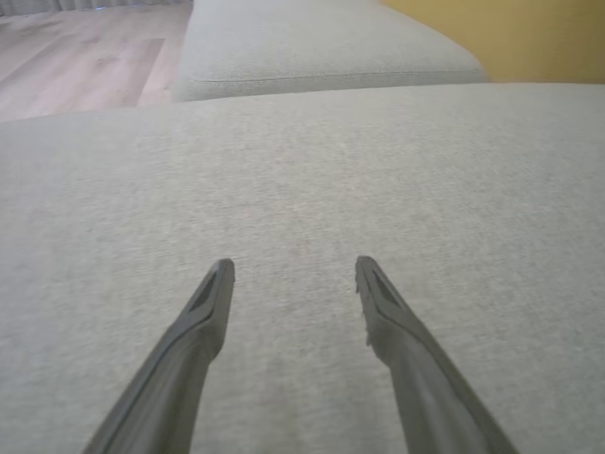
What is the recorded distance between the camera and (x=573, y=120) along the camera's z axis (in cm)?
26.3

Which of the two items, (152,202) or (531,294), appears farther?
(152,202)

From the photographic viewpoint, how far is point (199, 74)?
473mm

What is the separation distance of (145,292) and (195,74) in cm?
44.3

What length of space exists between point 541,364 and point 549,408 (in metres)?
0.016

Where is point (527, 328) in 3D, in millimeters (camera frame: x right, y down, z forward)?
(93, 42, 126)

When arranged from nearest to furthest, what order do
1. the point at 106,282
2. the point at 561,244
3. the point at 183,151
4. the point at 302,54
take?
the point at 106,282 → the point at 561,244 → the point at 183,151 → the point at 302,54

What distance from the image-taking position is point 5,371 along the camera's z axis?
108 mm

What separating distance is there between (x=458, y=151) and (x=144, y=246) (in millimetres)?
208

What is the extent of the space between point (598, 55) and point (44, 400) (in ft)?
2.503

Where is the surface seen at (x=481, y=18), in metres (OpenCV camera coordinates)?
(0.347, -0.406, 0.607)

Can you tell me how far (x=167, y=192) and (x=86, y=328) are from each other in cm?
8.9

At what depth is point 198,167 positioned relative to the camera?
20.3 centimetres

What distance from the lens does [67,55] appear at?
1651mm

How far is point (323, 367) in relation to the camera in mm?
113

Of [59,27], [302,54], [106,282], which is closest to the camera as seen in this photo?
[106,282]

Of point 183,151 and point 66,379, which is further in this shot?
point 183,151

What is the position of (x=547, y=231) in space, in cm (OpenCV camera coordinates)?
(13.0, 0.3, 16.3)

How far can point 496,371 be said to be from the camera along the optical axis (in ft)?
0.374

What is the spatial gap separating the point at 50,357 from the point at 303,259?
111 millimetres

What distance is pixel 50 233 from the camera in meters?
0.159

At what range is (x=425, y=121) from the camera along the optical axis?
0.256 meters

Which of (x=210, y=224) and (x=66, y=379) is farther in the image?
(x=210, y=224)
